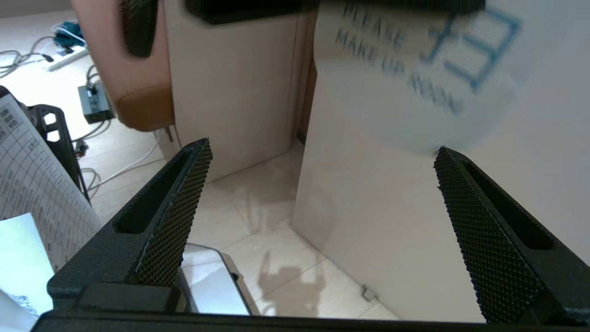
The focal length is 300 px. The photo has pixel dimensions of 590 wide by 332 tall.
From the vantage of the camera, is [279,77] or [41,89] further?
[41,89]

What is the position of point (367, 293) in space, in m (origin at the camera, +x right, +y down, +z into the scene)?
(0.205, 0.360, 0.835)

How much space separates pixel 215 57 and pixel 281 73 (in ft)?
0.75

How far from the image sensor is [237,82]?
0.88 m

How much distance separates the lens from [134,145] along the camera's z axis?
1.20 metres

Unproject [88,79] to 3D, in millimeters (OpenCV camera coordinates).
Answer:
(-978, -410, 1401)

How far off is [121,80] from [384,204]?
710 millimetres

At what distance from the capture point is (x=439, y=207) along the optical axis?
0.52 m

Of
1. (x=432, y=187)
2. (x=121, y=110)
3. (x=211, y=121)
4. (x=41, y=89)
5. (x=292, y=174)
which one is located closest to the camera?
(x=432, y=187)

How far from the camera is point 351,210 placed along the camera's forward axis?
2.298ft

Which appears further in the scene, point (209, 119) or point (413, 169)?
point (209, 119)

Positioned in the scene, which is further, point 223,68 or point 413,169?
point 223,68

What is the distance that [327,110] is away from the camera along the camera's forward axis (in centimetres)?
59.8

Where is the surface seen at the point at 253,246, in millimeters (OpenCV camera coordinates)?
(-134, 259, 954)

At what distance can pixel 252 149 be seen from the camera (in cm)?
111.1

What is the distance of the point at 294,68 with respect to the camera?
0.95 meters

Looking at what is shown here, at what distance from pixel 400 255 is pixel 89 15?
1148 millimetres

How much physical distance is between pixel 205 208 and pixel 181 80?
46.2 cm

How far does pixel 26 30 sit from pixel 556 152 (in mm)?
2332

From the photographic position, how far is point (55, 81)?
1.40m

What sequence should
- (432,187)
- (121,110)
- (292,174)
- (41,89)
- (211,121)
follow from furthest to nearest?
(41,89)
(292,174)
(211,121)
(121,110)
(432,187)

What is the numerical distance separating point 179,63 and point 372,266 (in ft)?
2.34

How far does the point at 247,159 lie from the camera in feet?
3.71
